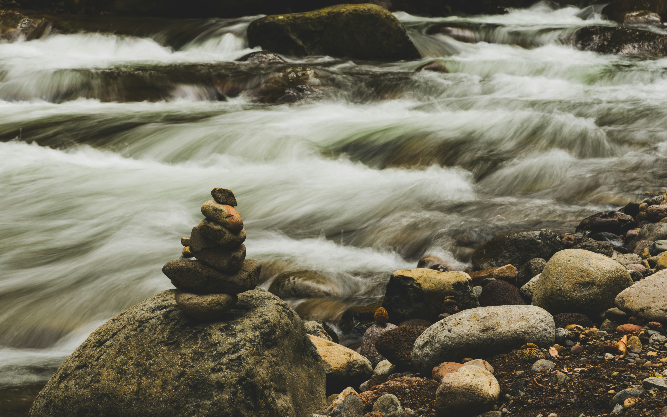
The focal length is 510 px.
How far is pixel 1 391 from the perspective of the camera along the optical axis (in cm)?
364

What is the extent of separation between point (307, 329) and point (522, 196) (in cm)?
466

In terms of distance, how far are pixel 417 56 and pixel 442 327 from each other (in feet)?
40.8

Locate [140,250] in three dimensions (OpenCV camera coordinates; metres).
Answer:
(-2.38, 0.51, 6.27)

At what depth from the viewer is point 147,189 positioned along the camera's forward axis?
7.94 meters

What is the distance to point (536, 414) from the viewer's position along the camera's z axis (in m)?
2.52

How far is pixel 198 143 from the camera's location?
9461 mm

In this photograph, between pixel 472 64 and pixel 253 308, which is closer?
pixel 253 308

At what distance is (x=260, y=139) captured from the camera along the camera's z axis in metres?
9.52

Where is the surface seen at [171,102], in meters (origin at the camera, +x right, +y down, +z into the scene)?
(-3.72, -2.43, 11.71)

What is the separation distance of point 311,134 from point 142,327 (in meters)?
7.22

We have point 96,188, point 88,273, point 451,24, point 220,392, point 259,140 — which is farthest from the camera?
point 451,24

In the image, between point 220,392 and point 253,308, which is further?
point 253,308

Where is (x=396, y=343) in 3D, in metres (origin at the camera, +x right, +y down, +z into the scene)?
(0.46, 0.99, 3.74)

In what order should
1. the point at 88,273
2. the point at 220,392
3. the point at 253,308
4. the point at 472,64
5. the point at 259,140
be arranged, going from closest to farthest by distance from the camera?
1. the point at 220,392
2. the point at 253,308
3. the point at 88,273
4. the point at 259,140
5. the point at 472,64

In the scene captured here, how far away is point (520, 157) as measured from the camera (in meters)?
8.74

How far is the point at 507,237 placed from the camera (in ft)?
17.7

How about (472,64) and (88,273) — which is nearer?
(88,273)

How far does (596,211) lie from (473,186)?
1809 millimetres

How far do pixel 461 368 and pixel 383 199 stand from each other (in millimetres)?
4833

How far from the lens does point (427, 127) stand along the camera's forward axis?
32.4 feet

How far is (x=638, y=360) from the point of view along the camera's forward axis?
284 centimetres

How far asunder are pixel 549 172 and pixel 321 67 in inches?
278
